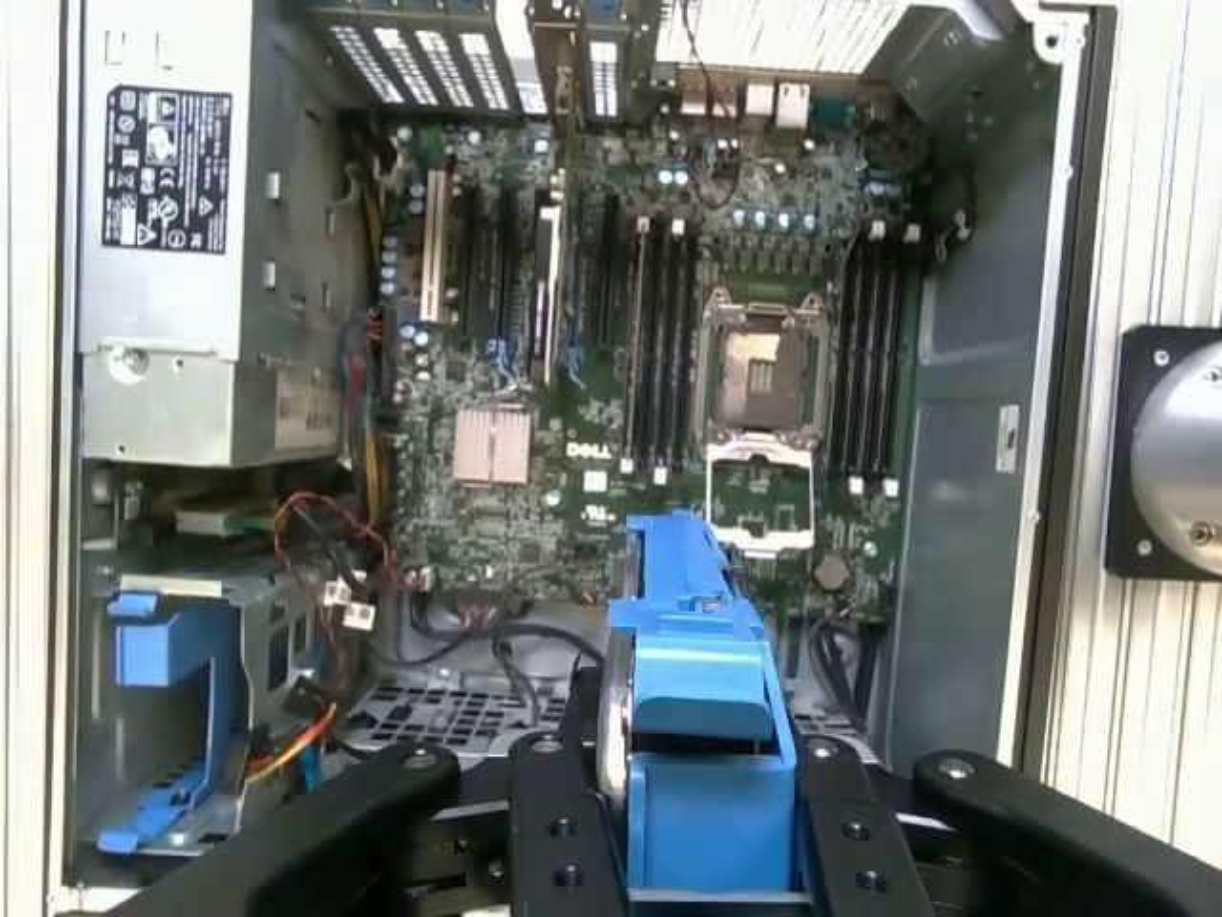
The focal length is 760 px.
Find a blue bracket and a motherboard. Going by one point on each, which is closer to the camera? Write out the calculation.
Blue bracket: at (167, 650), depth ≈ 32.8 cm
Motherboard: at (659, 316), depth ≈ 45.2 cm
Depths: 32.8 < 45.2
Answer: blue bracket
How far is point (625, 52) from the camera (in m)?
0.363
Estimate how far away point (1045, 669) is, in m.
0.317
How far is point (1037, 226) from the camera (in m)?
0.329
